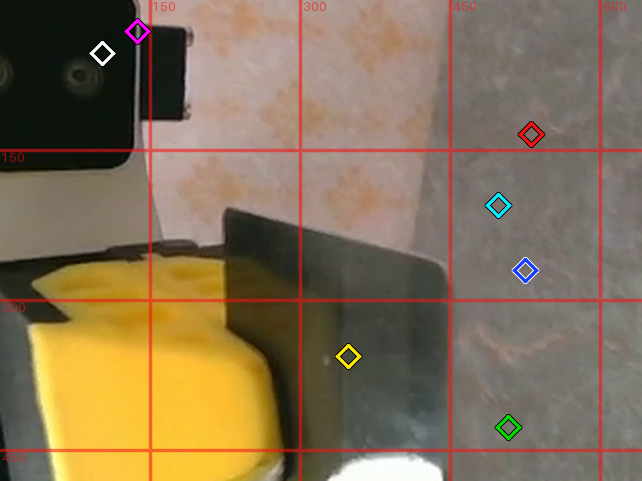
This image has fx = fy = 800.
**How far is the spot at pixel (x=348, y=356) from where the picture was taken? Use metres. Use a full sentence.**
The spot at pixel (x=348, y=356) has a depth from the camera of 0.096 meters.

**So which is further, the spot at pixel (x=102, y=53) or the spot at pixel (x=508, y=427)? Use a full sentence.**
Comparing the spot at pixel (x=102, y=53) with the spot at pixel (x=508, y=427), the object at greater depth is the spot at pixel (x=508, y=427).

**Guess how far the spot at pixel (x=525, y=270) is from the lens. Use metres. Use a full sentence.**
The camera's distance to the spot at pixel (x=525, y=270) comes out to 0.462 meters.

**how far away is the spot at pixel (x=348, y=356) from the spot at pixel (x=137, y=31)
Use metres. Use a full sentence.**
Taking depth into account, the spot at pixel (x=137, y=31) and the spot at pixel (x=348, y=356) are 0.111 meters apart.

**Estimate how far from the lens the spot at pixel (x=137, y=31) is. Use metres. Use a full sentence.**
The range from the camera to the spot at pixel (x=137, y=31) is 0.179 meters.

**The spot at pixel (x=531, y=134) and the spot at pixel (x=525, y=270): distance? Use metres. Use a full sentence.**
From the spot at pixel (x=531, y=134) to the spot at pixel (x=525, y=270) it is 0.081 meters.

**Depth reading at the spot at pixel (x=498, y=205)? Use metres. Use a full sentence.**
The spot at pixel (x=498, y=205) sits 0.500 meters from the camera.

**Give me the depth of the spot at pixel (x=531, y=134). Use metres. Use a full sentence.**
The spot at pixel (x=531, y=134) is at a depth of 0.460 meters.

